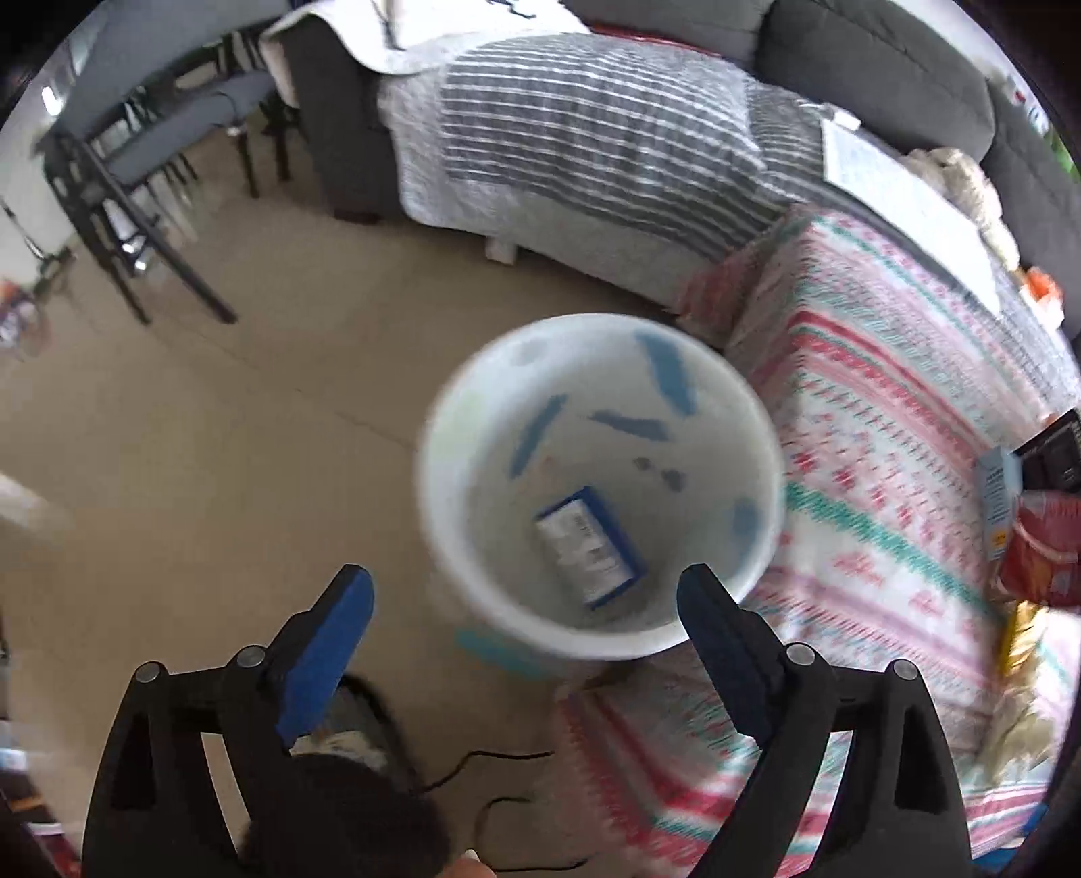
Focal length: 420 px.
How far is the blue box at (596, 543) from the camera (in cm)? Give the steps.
True size ≈ 6.2 cm
Endpoints: (559, 567), (620, 528)
Size in the image = sqrt((620 - 559)^2 + (567 - 528)^2) = 72 px
Distance from the camera = focal length * true size / size in the image = 420 * 6.2 / 72 = 36.2 cm
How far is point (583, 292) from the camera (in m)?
0.643
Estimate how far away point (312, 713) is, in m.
0.066
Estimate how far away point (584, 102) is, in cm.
35.2
